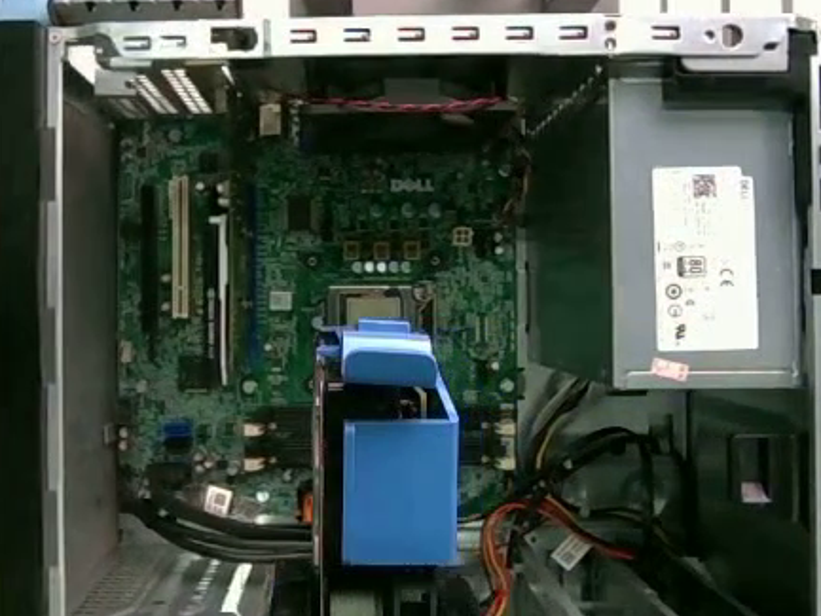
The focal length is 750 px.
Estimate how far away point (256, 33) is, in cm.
30.6
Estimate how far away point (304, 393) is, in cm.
45.7
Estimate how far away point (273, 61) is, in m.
0.316
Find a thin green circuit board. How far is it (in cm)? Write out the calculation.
Location: (262, 243)
Edge pixels: (120, 317), (514, 314)
Size in pixels = √((514 − 120)² + (317 − 314)²) = 394 px
Actual size ≈ 24.1 cm
Distance = focal length × actual size ÷ size in pixels = 750 × 24.1 ÷ 394 = 45.9 cm
